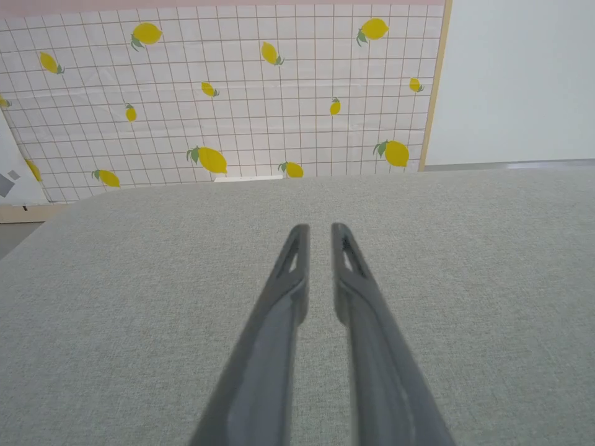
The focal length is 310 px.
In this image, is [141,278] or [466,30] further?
[466,30]

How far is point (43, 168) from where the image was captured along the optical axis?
3.215 feet

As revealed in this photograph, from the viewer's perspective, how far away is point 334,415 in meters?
0.19

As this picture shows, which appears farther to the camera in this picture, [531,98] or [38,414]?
[531,98]

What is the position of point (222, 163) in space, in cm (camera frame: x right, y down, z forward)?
(-24.0, -19.3, 98.0)

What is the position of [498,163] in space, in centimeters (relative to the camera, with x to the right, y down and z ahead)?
(80.4, -24.1, 116.6)

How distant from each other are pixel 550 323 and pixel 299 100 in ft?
2.64

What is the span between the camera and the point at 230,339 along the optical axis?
0.769 ft

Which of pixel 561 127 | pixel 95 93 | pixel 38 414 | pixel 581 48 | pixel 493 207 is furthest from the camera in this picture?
pixel 561 127

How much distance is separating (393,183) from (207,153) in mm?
700

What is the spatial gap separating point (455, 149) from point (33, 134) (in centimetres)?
143.1

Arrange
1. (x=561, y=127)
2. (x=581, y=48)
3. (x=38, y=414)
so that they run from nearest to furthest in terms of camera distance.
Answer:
(x=38, y=414), (x=581, y=48), (x=561, y=127)

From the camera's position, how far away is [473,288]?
0.832ft

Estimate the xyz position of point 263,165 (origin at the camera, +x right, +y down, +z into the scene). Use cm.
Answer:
(-11.1, -18.8, 98.4)

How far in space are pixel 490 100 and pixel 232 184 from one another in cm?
104.7

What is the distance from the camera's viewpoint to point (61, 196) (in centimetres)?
104.2

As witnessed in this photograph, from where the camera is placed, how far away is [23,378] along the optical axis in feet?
0.72

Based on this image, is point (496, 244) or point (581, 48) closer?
point (496, 244)

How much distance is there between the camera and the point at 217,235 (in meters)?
0.34

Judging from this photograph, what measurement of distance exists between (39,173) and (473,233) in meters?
1.24

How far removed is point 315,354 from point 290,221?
0.17m

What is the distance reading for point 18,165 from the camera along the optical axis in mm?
968

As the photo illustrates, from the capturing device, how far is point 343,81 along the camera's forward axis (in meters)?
0.84
